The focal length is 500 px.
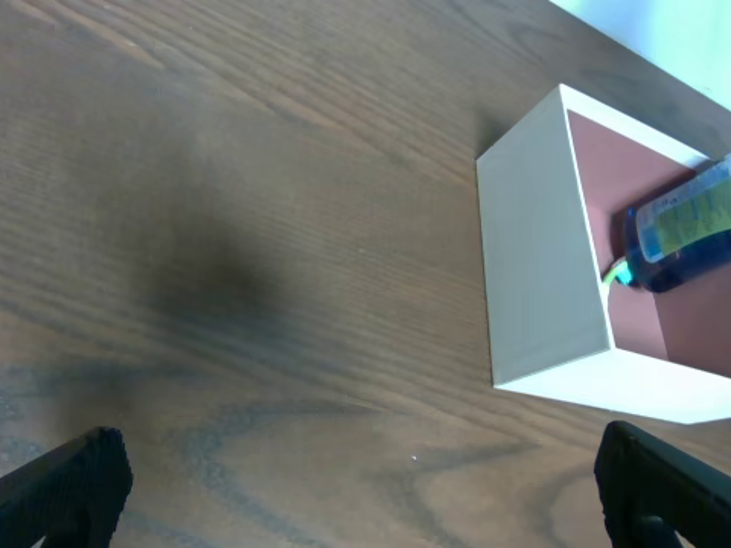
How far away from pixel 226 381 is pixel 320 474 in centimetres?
6.8

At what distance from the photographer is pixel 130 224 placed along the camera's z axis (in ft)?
0.84

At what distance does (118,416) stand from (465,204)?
0.28 m

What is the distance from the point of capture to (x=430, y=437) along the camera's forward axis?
28.8 centimetres

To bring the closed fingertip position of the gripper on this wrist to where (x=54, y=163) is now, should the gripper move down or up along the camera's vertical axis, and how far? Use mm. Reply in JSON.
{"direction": "up", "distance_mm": 91}

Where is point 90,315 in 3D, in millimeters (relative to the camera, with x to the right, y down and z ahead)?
(-131, 20, 231)

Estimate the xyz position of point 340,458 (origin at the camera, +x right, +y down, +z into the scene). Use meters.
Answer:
(-0.013, 0.097, 0.260)

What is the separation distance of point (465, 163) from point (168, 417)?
0.950ft

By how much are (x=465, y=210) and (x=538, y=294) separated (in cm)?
9.9

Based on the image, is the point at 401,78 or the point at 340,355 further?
the point at 401,78

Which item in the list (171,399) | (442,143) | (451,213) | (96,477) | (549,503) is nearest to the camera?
(96,477)

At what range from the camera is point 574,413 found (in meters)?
0.35

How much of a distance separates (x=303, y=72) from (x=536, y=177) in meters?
0.18

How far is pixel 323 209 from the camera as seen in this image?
0.32 m

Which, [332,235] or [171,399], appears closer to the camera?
[171,399]

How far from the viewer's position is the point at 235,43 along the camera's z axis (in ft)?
1.12

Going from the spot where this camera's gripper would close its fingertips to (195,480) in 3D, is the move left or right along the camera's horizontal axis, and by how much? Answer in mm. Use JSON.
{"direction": "left", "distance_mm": 74}

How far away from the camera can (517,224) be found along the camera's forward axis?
342 millimetres

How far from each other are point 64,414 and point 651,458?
0.730 ft

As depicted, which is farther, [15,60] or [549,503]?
[549,503]

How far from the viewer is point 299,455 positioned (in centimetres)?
25.0

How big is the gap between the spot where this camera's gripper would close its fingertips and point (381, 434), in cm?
18.9

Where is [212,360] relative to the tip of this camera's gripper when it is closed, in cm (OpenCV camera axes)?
(-7.4, 1.0, 15.4)

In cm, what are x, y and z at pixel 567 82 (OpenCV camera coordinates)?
(21.6, -20.5, 53.4)

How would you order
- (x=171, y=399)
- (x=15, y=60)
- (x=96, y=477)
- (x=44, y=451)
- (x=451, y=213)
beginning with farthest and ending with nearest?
(x=451, y=213)
(x=15, y=60)
(x=171, y=399)
(x=44, y=451)
(x=96, y=477)

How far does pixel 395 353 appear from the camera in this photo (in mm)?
300

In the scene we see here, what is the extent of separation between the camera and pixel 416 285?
0.33 meters
